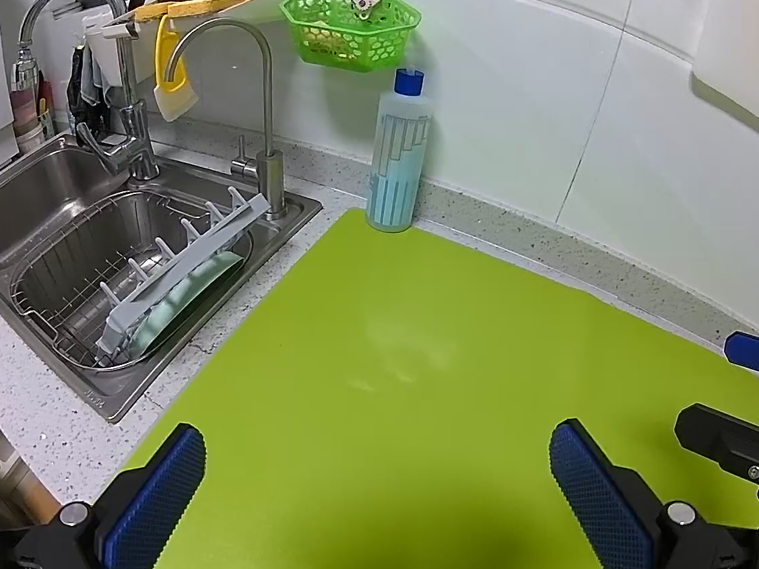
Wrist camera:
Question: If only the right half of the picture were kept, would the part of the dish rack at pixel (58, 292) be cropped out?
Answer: yes

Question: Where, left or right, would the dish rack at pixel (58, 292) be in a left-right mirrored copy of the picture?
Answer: right

